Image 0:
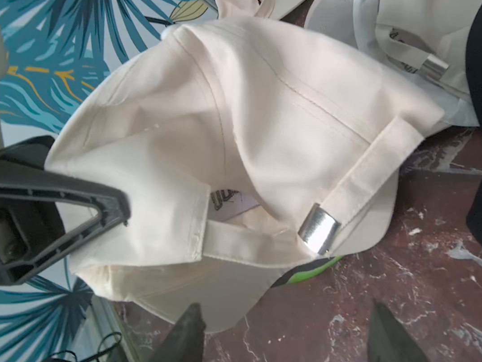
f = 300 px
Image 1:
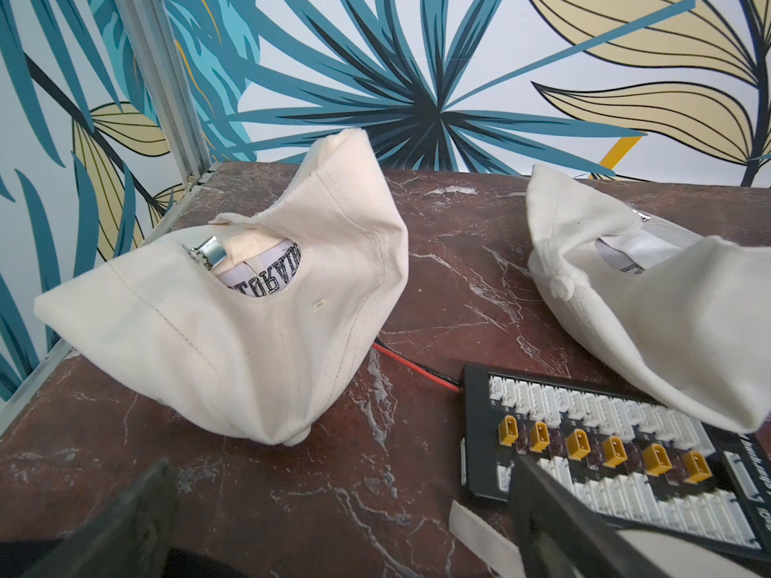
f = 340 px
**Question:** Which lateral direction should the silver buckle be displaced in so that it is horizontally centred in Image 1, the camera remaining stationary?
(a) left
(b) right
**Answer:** b

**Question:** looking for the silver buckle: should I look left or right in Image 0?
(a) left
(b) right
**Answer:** b

